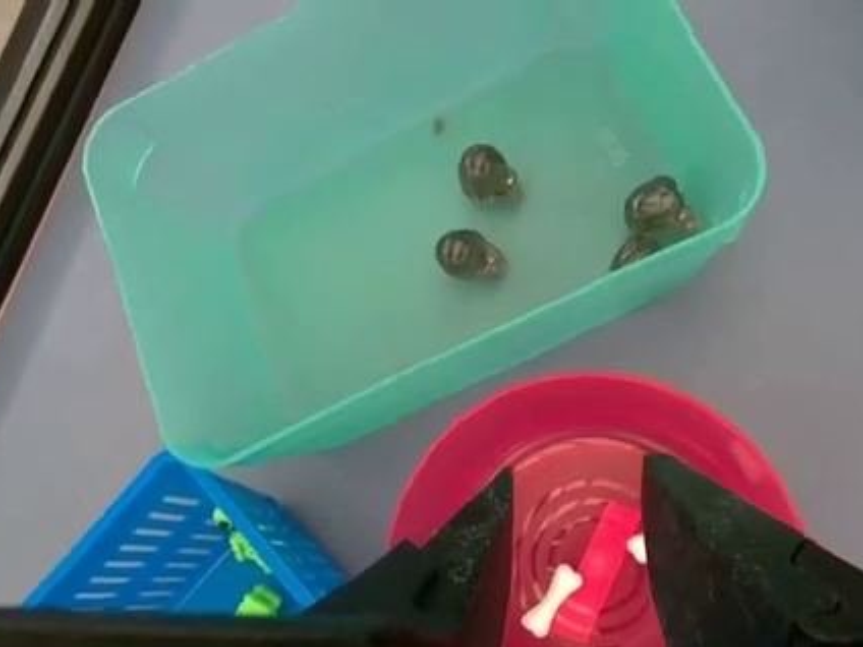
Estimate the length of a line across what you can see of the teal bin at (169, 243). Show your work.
Real size ≈ 18.4 cm
Opposite edges: (126, 313), (700, 47)
Size in pixels = √((700 - 126)² + (313 - 47)²) = 633 px
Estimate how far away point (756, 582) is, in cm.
6.6
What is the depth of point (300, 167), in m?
0.268
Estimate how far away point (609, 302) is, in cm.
20.4
